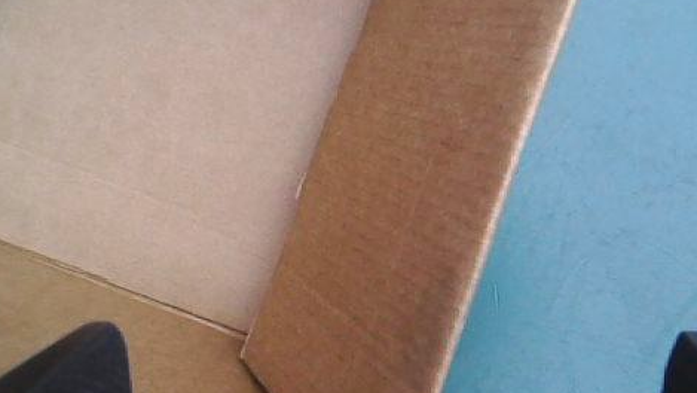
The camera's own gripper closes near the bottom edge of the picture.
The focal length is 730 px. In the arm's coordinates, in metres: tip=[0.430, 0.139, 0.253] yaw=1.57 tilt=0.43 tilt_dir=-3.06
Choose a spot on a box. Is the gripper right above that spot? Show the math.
Box: pixel (228, 97)
Spot straight below the gripper: (403, 326)
Gap right in the image ≈ -0.073 m
Gap up in the image ≈ 0.078 m
Image right, in the arm's axes = (cos(yaw), sin(yaw)) = (cos(1.57), sin(1.57)) = (0.001, 1.000)
Image up, in the arm's axes = (-sin(yaw), cos(yaw)) = (-1.000, 0.001)
Move = gap right · image right + gap up · image up = -0.073 · (0.001, 1.000) + 0.078 · (-1.000, 0.001) = (-0.078, -0.073) m
Goal = tip + move = (0.430, 0.139) + (-0.078, -0.073) = (0.352, 0.066) m
Distance to move = √((-0.078)² + (-0.073)²) = 0.107 m
Lined up (within 0.02 m)? 0.107 ≥ 0.02, so no
